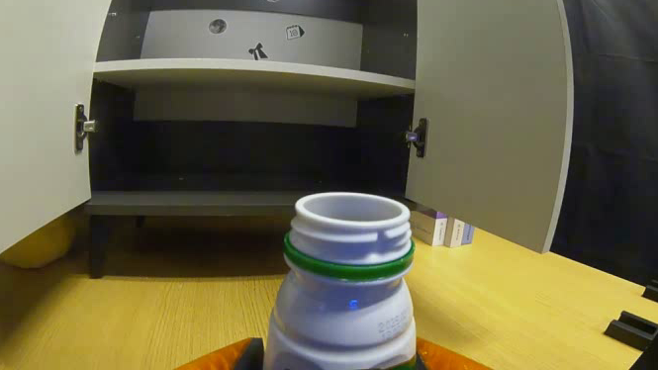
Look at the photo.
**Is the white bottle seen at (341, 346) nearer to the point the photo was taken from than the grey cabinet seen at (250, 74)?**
yep

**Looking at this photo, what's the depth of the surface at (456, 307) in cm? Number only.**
35.7

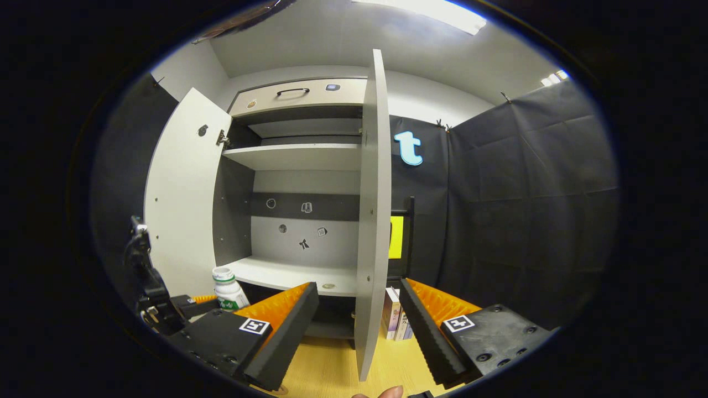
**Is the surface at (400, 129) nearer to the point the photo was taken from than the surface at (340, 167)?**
nope

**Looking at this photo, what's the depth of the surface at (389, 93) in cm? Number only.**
140.9

